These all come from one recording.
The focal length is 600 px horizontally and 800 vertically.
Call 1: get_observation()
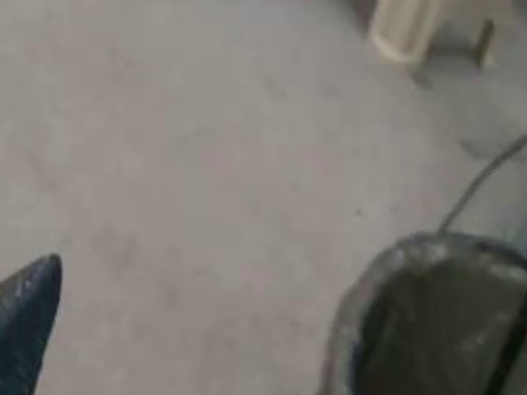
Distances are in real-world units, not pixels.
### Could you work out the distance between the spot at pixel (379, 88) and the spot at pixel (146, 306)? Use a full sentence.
The spot at pixel (379, 88) and the spot at pixel (146, 306) are 26.0 inches apart.

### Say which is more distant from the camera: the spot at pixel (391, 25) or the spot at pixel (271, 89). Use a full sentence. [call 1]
Given the spot at pixel (391, 25) and the spot at pixel (271, 89), the farther one from the lens is the spot at pixel (391, 25).

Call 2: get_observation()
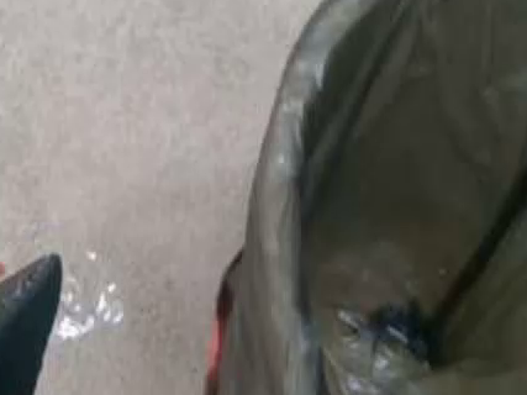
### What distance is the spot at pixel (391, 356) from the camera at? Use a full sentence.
The spot at pixel (391, 356) has a depth from the camera of 16.6 inches.

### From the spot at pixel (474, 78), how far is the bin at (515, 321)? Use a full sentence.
The segment joining the spot at pixel (474, 78) and the bin at (515, 321) has a length of 5.3 inches.

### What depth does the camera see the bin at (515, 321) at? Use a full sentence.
The bin at (515, 321) has a depth from the camera of 14.1 inches.

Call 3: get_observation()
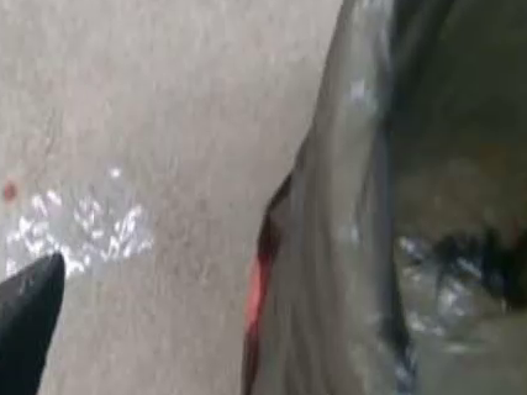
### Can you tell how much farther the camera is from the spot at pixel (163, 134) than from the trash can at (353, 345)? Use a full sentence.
With the trash can at (353, 345) set to zero depth, the spot at pixel (163, 134) sits at 10.3 inches.

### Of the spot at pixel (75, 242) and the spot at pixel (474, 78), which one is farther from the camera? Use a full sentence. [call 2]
Of the pair the spot at pixel (474, 78) and the spot at pixel (75, 242), the one farther out is the spot at pixel (75, 242).

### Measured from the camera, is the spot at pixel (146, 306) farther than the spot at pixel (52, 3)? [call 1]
no

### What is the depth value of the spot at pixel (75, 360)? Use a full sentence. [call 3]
The scene depth at the spot at pixel (75, 360) is 12.3 inches.

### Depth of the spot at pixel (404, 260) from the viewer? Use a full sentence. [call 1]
The distance from the camera to the spot at pixel (404, 260) is 13.2 inches.

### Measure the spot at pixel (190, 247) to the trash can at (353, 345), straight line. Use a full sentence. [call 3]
A straight line from the spot at pixel (190, 247) to the trash can at (353, 345) would be 9.7 inches long.

